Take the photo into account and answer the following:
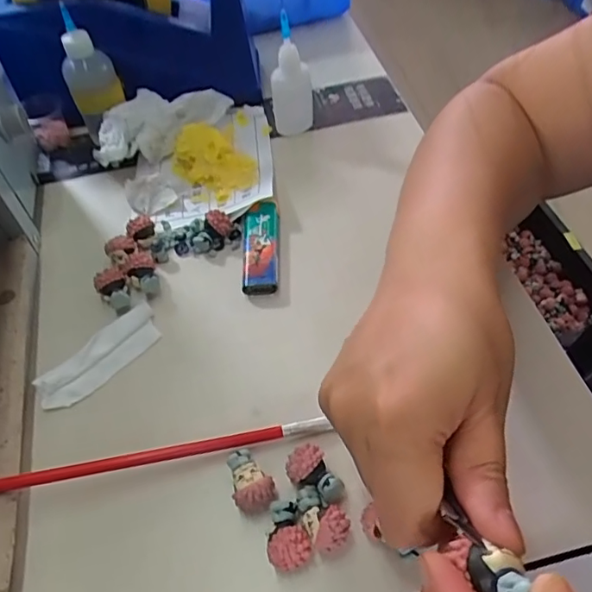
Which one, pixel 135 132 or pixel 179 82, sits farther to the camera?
pixel 179 82

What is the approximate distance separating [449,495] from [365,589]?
10.1cm

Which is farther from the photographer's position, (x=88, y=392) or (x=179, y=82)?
(x=179, y=82)

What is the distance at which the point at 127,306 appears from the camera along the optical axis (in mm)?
337

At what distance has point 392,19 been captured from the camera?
20.32 inches

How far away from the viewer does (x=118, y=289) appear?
0.337m

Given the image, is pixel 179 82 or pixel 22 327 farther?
pixel 179 82

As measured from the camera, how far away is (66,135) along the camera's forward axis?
17.98 inches

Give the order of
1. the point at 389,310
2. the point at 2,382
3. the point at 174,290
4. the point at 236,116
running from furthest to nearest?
the point at 236,116 → the point at 174,290 → the point at 2,382 → the point at 389,310

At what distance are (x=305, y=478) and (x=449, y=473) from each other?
0.101 meters

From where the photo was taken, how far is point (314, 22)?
0.583 meters

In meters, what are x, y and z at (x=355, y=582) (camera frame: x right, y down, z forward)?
(0.027, 0.128, 0.241)

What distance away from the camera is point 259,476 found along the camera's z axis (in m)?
0.256

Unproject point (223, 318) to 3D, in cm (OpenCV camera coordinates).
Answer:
(-4.5, 1.4, 33.3)

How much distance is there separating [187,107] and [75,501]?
11.93 inches

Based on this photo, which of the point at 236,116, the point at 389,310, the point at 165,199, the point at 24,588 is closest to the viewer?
the point at 389,310

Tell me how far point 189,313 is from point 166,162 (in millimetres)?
154

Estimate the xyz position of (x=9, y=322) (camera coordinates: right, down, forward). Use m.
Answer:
(-0.172, 0.016, 0.322)

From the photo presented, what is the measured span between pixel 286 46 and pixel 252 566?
13.50 inches

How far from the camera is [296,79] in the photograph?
0.417 metres

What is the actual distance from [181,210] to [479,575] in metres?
0.310

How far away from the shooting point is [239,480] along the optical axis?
254 millimetres

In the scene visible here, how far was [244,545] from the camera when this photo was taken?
0.256 meters
